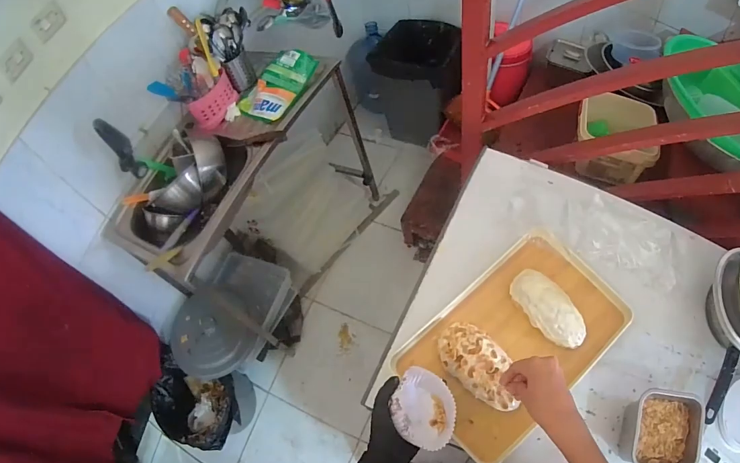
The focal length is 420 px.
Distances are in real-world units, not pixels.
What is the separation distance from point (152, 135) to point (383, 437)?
1011 mm

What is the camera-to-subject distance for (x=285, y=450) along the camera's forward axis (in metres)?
1.287

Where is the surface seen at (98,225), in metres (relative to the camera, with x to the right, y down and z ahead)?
(-0.759, -0.054, 0.974)

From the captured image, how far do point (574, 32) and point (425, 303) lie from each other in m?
1.277

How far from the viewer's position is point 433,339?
610 mm

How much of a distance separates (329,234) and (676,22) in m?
1.445

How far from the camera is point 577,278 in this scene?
0.607 m

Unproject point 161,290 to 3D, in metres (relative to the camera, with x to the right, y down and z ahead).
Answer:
(-0.706, 0.164, 1.261)

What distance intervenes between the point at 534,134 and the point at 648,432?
4.037 ft

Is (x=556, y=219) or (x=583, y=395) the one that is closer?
(x=583, y=395)

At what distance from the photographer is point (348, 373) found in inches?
55.23

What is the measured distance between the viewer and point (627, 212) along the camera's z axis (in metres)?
0.651

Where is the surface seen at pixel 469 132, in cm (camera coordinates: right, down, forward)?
(20.0, -21.0, 83.2)

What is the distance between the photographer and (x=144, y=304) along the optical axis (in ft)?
3.978

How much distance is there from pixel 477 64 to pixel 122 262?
1.078 m

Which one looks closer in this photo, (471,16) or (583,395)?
(583,395)

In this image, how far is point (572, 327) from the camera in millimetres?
551

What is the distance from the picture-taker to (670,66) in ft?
1.625

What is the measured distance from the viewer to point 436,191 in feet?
4.953

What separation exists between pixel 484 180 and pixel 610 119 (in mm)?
468
